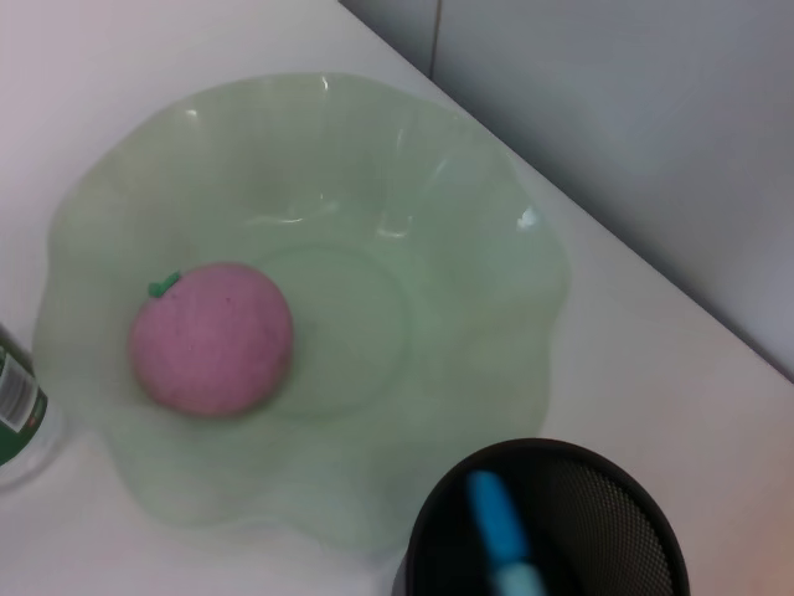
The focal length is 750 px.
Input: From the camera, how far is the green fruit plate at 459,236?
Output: approx. 362 millimeters
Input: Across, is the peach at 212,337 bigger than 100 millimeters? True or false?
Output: false
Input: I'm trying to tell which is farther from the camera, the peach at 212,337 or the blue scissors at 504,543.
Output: the peach
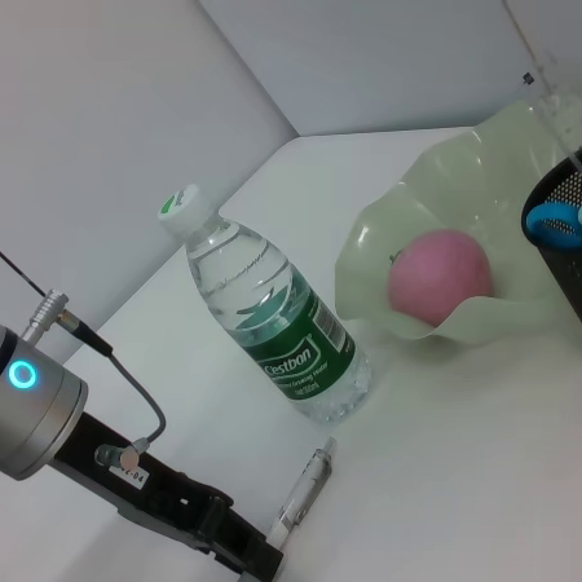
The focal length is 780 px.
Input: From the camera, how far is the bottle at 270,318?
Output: approx. 472 millimeters
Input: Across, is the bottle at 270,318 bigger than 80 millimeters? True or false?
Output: false
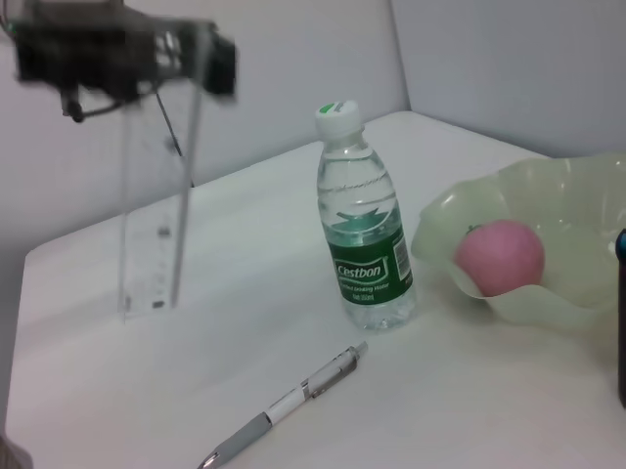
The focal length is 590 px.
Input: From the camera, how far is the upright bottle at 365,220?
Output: approx. 424 millimeters
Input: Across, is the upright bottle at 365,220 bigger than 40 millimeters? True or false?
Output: true
